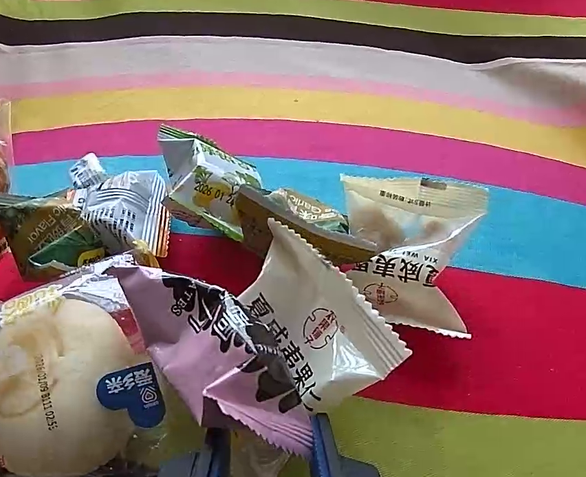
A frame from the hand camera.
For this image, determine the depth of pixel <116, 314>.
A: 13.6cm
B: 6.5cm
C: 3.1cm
A

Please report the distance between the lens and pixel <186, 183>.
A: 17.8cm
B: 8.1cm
A

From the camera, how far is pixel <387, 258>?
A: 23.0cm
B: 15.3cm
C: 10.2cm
B

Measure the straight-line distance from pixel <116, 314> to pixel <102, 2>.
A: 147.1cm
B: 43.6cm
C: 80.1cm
B

